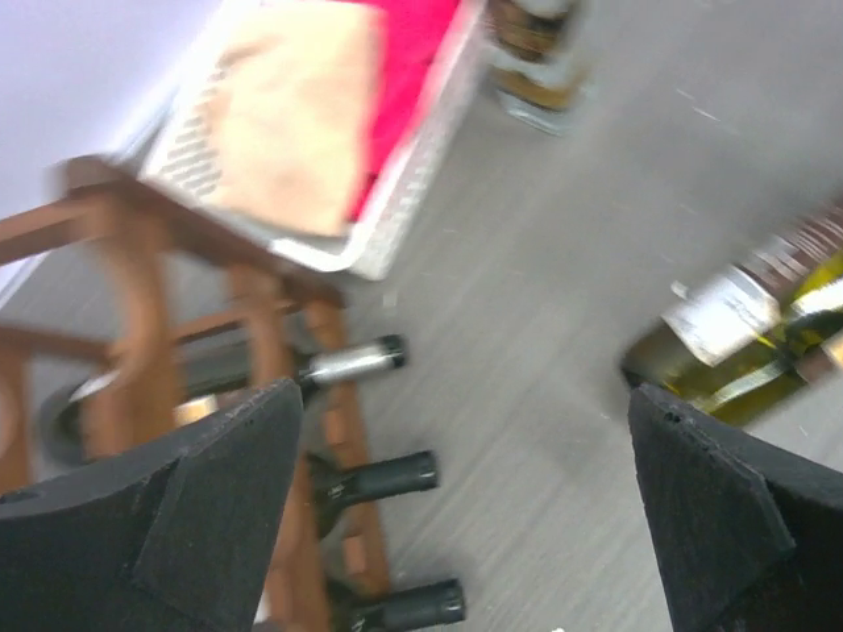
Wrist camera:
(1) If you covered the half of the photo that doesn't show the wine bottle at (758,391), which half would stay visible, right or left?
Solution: Right
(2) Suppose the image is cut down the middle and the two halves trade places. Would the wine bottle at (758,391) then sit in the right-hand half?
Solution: No
